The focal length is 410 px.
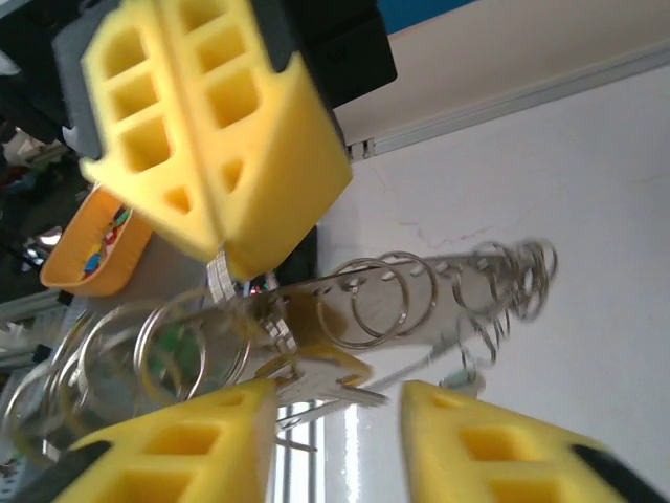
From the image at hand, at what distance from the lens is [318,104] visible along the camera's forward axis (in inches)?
3.14

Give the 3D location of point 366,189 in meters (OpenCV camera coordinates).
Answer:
(0.052, -0.096, 0.633)

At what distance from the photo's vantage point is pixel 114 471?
2.27 inches

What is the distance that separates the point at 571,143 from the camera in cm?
54.0

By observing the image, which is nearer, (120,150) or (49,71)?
(120,150)

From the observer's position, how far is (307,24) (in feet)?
0.394

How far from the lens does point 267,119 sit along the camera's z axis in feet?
0.242

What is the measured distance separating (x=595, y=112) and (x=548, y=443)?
0.623 m

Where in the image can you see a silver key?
[333, 369]

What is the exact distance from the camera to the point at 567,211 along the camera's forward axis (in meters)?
0.487

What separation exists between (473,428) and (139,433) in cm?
5.6

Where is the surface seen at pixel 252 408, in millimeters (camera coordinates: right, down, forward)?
(-15, 29, 76)

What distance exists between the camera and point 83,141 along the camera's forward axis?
84 millimetres

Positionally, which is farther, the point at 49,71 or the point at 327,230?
the point at 327,230

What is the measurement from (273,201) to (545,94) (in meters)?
0.678

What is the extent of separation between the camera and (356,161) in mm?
676

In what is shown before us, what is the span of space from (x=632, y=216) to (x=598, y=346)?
163 millimetres

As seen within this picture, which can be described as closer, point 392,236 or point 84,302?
point 392,236
